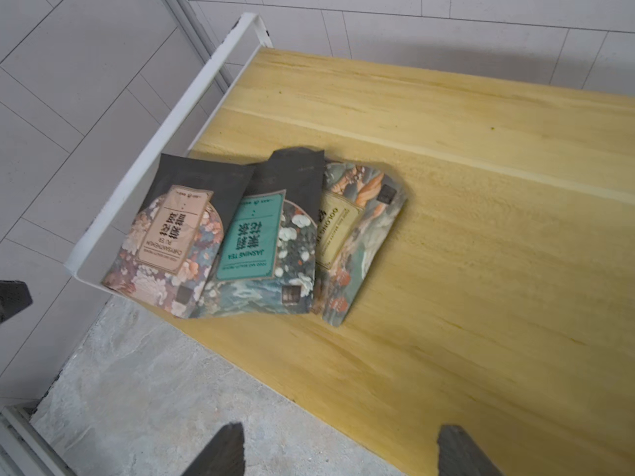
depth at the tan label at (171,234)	20 centimeters
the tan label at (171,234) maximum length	5 centimeters
